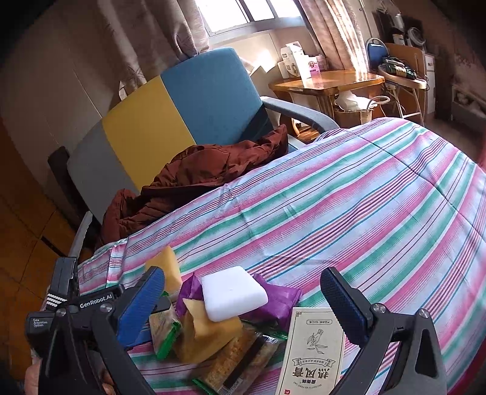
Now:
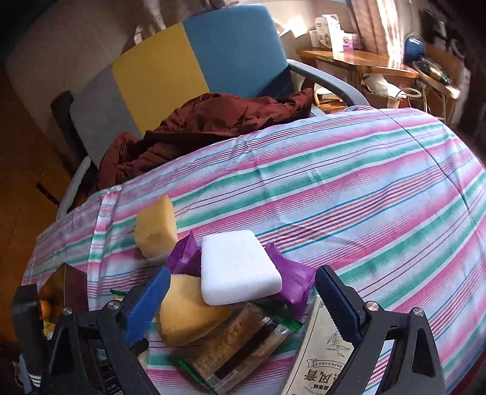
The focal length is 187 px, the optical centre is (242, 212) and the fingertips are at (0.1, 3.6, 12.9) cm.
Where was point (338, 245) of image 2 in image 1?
[315, 265]
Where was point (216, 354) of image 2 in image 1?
[222, 368]
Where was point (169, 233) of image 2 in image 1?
[174, 277]
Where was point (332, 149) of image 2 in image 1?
[304, 182]
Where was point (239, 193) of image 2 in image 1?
[228, 236]
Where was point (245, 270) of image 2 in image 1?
[238, 291]
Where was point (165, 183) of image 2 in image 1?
[165, 234]
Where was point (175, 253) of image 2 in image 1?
[183, 291]
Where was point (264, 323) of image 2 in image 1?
[257, 336]
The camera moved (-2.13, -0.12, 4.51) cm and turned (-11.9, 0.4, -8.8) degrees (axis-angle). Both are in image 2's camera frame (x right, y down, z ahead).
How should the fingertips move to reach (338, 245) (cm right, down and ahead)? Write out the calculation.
Match in image 1: (315, 265)
Lens distortion: too large to triangulate
Estimated depth ≈ 18.2 cm
Right of the camera ≈ 10.4 cm
Down from the camera ≈ 3.5 cm
From the fingertips = (right, down, depth) − fingertips = (10.4, 3.5, 18.2) − (0.1, 3.6, 12.9) = (10.3, -0.1, 5.3) cm
Between the fingers? no
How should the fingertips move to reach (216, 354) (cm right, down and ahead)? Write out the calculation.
Match in image 1: (222, 368)
Lens distortion: too large to triangulate
Estimated depth ≈ 13.2 cm
Right of the camera ≈ -2.3 cm
Down from the camera ≈ 12.8 cm
From the fingertips = (right, down, depth) − fingertips = (-2.3, 12.8, 13.2) − (0.1, 3.6, 12.9) = (-2.4, 9.2, 0.3) cm
Between the fingers? no
